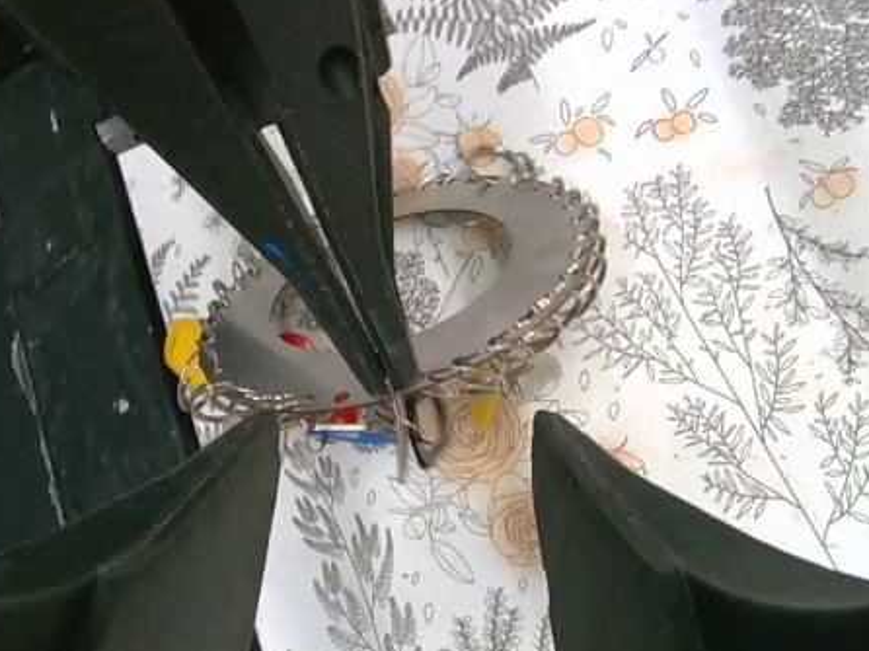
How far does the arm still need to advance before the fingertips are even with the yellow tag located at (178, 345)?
11.7 centimetres
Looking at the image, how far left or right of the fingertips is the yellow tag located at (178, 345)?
left by 9.5 centimetres
